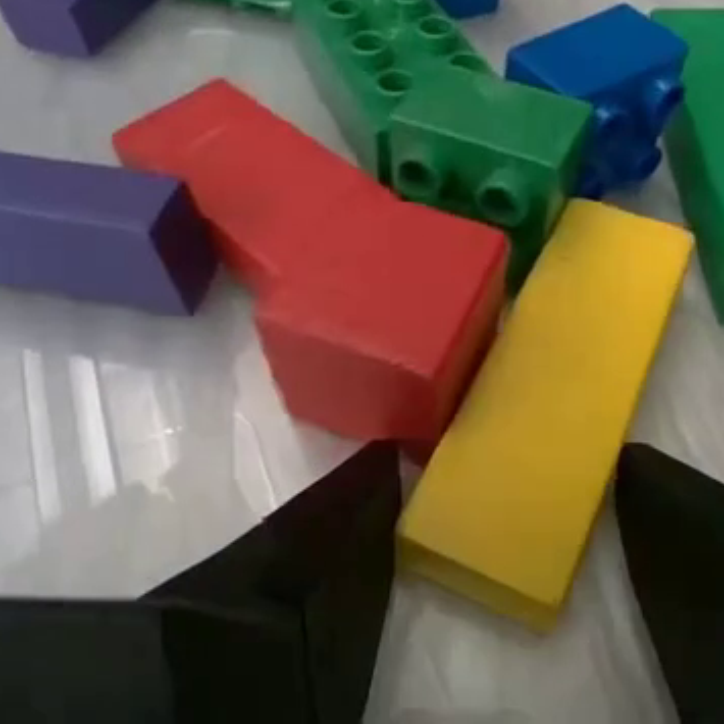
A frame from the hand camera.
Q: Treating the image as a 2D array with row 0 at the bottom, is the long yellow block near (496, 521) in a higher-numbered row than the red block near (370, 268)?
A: No.
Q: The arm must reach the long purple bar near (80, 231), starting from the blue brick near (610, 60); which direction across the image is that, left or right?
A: Left.
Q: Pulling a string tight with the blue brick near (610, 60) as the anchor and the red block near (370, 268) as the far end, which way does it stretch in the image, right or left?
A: Left.
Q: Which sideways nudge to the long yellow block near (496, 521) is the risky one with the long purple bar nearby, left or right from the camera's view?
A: Left.
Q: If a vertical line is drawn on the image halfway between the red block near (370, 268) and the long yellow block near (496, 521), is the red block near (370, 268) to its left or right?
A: Left.
